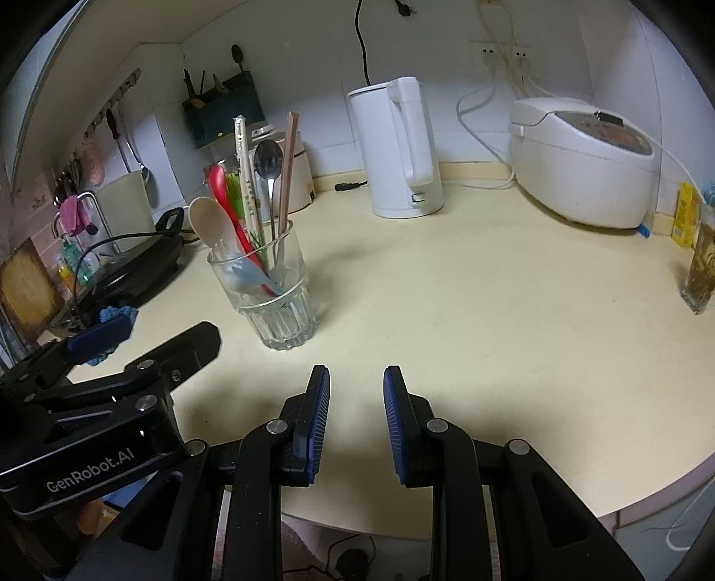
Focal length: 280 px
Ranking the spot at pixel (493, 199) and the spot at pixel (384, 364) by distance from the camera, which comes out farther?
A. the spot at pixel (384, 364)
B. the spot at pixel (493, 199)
B

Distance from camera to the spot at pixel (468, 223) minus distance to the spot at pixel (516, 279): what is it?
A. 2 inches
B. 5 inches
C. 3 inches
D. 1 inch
B

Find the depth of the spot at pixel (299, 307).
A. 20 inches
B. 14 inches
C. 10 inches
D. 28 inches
C

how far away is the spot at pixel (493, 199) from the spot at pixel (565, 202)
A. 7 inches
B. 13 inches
A

